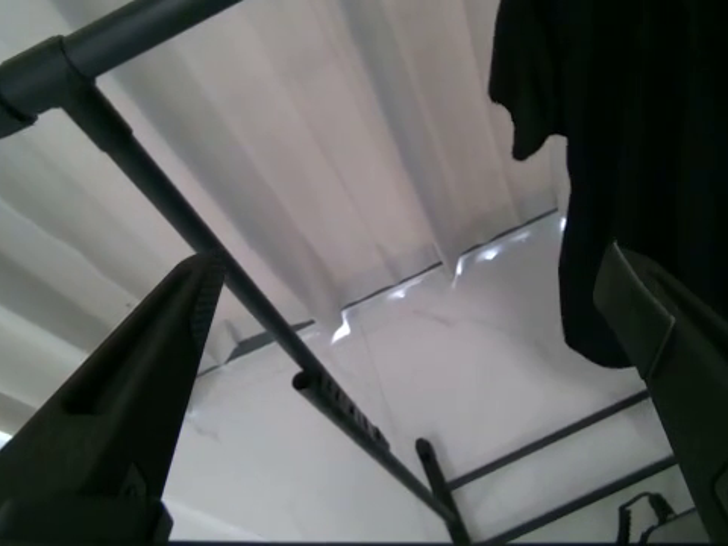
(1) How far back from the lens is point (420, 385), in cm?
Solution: About 131.8 centimetres.
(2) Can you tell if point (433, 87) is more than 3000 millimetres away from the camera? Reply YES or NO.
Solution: NO.
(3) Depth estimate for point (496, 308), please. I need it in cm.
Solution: About 137.6 centimetres.
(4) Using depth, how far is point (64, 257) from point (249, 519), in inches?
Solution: About 31.7 inches.
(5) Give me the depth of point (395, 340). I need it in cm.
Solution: About 142.8 centimetres.
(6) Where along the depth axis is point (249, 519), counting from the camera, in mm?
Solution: About 1255 millimetres.
